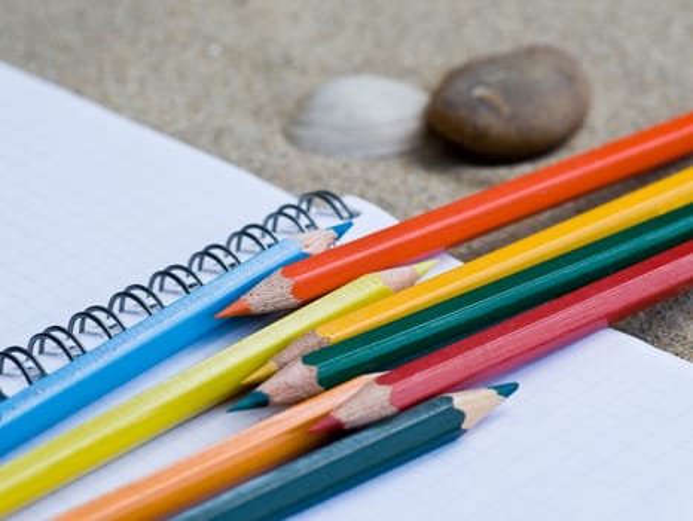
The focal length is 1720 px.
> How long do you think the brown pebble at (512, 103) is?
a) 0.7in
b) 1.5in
b
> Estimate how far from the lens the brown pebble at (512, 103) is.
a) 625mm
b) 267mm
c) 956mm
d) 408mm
d
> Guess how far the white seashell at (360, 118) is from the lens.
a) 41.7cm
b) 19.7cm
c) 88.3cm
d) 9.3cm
a
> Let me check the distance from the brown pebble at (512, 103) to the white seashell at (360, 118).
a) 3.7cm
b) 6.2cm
a
